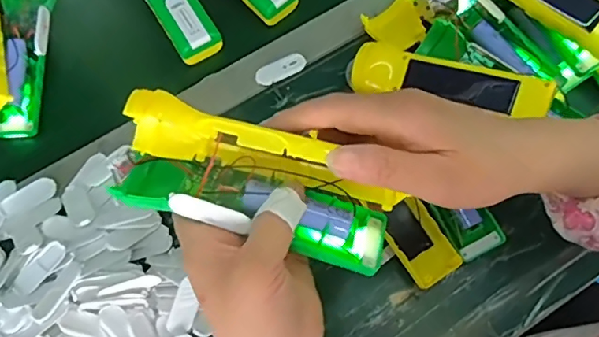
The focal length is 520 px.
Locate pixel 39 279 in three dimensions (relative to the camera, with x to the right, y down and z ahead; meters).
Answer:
(-0.205, 0.087, 0.405)

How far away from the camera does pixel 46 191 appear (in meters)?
0.45

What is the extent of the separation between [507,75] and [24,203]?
1.379 feet

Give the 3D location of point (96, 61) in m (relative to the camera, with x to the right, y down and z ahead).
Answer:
(-0.206, -0.109, 0.523)

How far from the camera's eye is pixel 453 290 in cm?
42.0

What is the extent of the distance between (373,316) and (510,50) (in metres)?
0.26

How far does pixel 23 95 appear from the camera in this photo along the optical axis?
19.02 inches

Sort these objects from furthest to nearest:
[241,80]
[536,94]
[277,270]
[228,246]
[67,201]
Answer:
1. [241,80]
2. [67,201]
3. [536,94]
4. [228,246]
5. [277,270]

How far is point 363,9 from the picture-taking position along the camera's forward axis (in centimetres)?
51.9

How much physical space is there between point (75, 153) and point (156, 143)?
207 millimetres

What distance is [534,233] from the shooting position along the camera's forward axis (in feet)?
1.41

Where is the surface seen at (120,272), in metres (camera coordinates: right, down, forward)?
(-0.140, 0.081, 0.402)

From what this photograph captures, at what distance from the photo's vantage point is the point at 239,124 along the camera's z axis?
27.5cm

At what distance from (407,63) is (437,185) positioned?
0.678ft

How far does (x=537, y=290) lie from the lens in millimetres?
425

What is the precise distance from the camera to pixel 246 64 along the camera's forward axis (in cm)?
49.2

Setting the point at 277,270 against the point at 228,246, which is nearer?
the point at 277,270

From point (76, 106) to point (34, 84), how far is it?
4.1 cm

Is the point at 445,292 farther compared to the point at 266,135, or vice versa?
the point at 445,292

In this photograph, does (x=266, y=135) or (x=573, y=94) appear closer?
(x=266, y=135)

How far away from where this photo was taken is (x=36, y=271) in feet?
1.34

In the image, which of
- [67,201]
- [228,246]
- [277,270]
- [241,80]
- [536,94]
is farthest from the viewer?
[241,80]

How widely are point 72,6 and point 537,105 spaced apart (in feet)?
1.52
